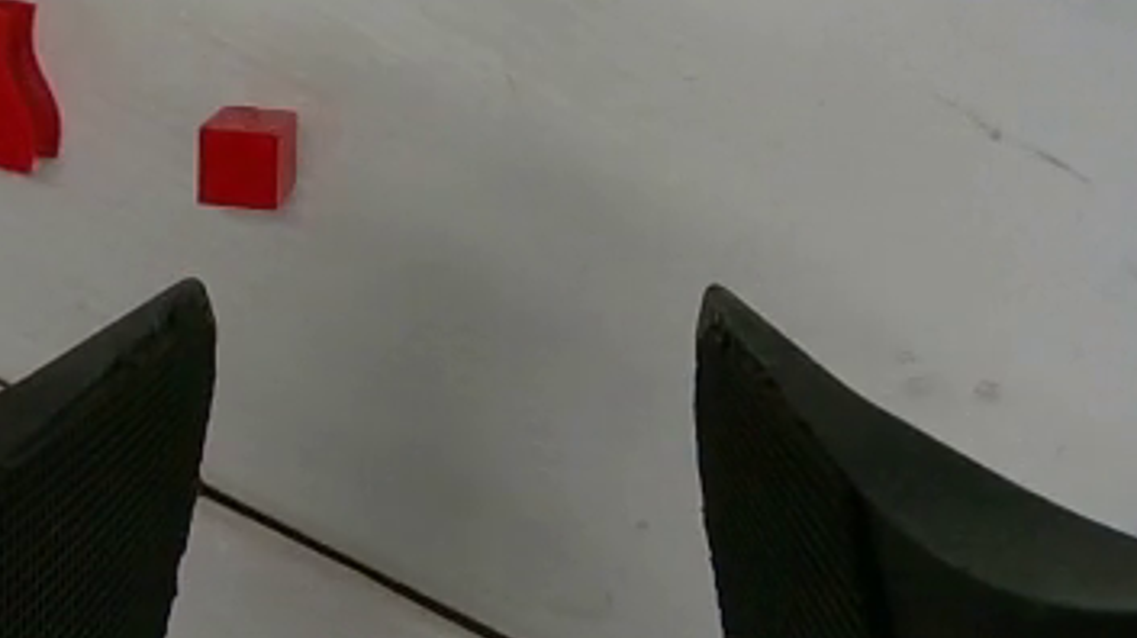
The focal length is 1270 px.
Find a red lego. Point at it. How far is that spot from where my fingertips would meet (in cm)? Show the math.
Where the fingertips would meet: pixel (449, 317), depth ~ 14.9 cm
Red lego: pixel (249, 143), depth ~ 24.8 cm
Ahead = object depth - fingertip depth = 24.8 - 14.9 = 9.9 cm
Right of the fingertips ~ -4.4 cm
Down from the fingertips ~ -2.3 cm
Straight-line distance = sqrt(ahead**2 + right**2 + down**2) = sqrt(9.9**2 + (-4.4)**2 + (-2.3)**2) = 11.1 cm
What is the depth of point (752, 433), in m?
0.112
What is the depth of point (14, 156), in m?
0.253
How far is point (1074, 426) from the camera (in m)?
0.276
